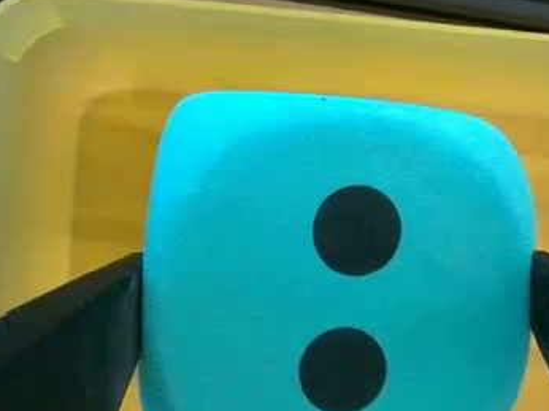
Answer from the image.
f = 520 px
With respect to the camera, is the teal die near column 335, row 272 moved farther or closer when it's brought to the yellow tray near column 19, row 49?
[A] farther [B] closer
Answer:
[A] farther
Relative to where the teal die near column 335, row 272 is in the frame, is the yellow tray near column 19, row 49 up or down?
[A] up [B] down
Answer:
[A] up
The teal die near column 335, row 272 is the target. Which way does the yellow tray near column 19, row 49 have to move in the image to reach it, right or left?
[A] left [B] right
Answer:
[B] right
